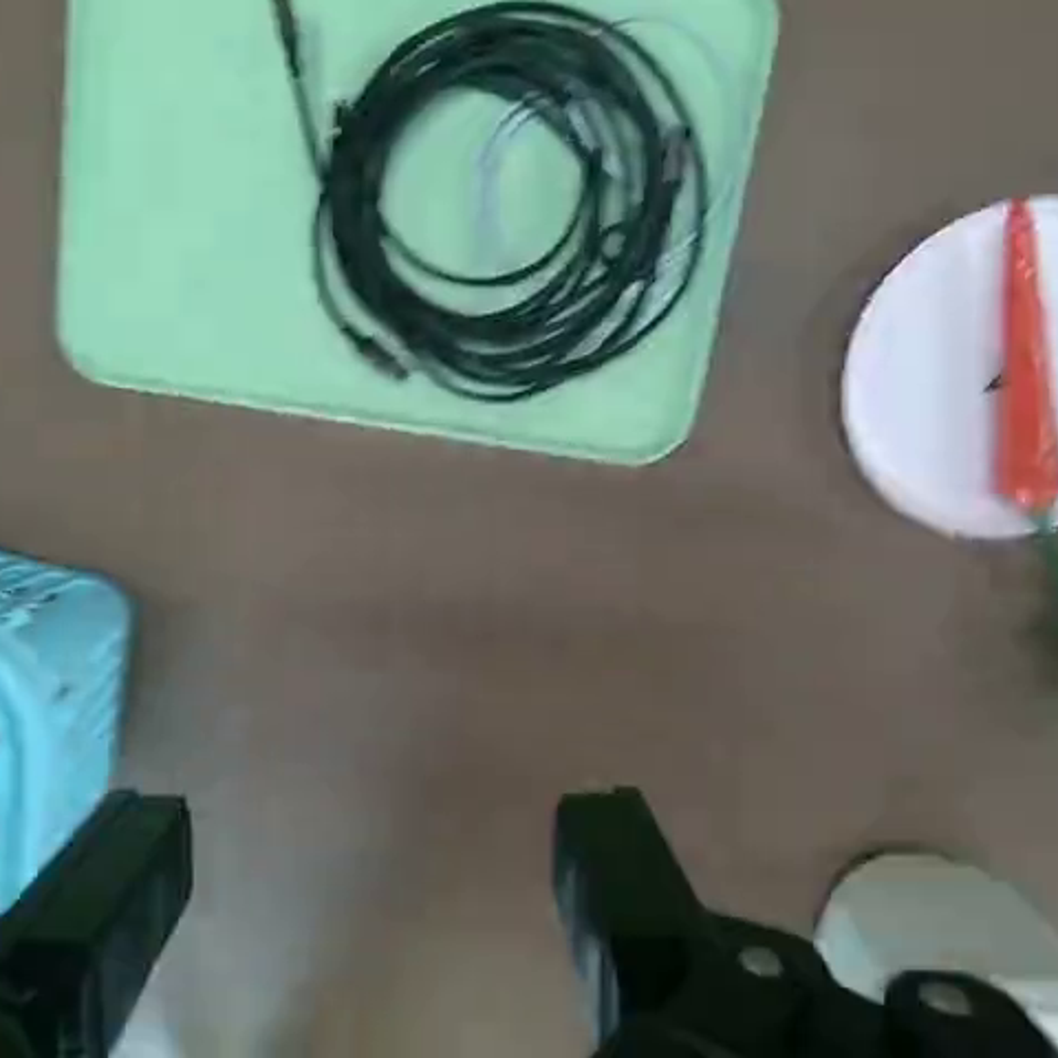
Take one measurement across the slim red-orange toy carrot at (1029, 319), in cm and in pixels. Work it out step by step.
Actual size ≈ 16.8 cm
Opposite edges: (1029, 210), (1029, 516)
Apparent size = 516 - 210 = 306 px
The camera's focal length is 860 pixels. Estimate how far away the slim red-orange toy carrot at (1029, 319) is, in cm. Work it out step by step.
Distance from the camera = focal length · actual size / apparent size = 860 · 16.8 / 306 = 47.2 cm
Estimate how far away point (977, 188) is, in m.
0.459
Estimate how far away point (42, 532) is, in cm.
54.8
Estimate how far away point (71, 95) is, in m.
0.481
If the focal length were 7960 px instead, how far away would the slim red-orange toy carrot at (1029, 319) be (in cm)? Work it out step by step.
Distance from the camera = focal length · actual size / apparent size = 7960 · 16.8 / 306 = 437.0 cm
